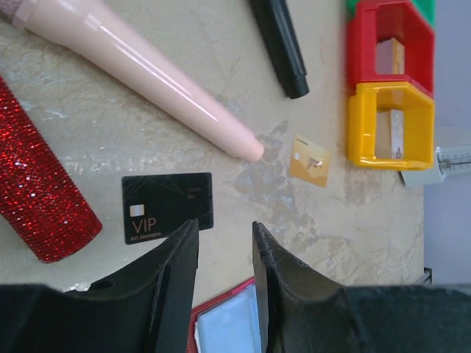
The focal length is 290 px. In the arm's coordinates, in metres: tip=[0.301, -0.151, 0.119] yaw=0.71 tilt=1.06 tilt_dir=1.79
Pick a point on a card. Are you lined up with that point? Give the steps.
Card: at (159, 202)
Where the gripper would land if lowered vertically: (141, 213)
Offset right in the image ≈ 0.016 m
Offset up in the image ≈ 0.008 m
Image right, in the arm's axes = (cos(yaw), sin(yaw)) = (cos(0.71), sin(0.71)) = (0.758, 0.652)
Image up, in the arm's axes = (-sin(yaw), cos(yaw)) = (-0.652, 0.758)
Move = offset right · image right + offset up · image up = 0.016 · (0.758, 0.652) + 0.008 · (-0.652, 0.758) = (0.007, 0.016) m
New position = tip + move = (0.301, -0.151) + (0.007, 0.016) = (0.308, -0.135) m
Length of the move = √(0.007² + 0.016²) = 0.017 m
Lined up (within 0.02 m)? 0.017 < 0.02, so yes
